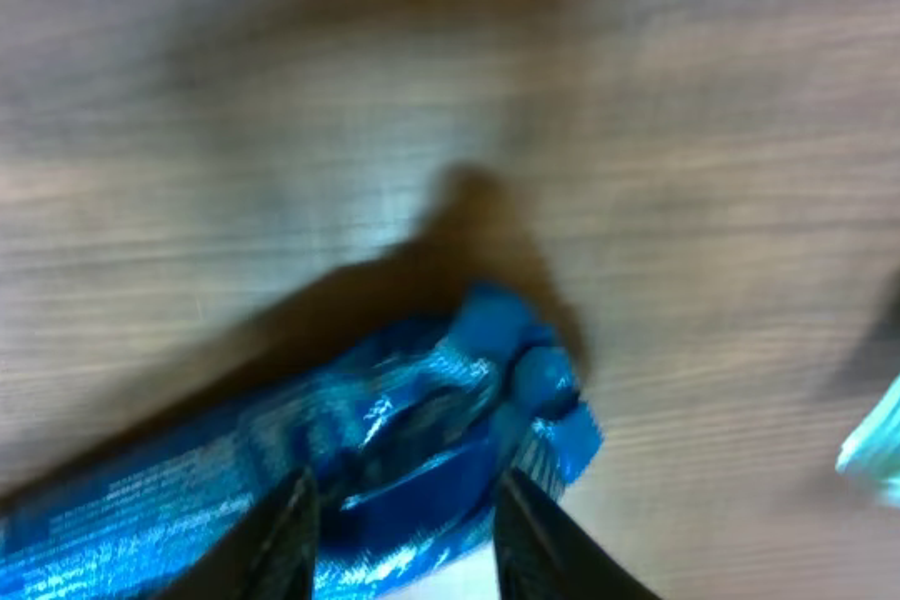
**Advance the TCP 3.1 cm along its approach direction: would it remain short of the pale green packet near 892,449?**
no

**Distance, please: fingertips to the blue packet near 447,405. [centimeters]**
~2 cm

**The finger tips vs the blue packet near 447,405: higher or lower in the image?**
lower

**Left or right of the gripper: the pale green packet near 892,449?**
right

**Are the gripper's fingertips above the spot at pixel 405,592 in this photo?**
yes

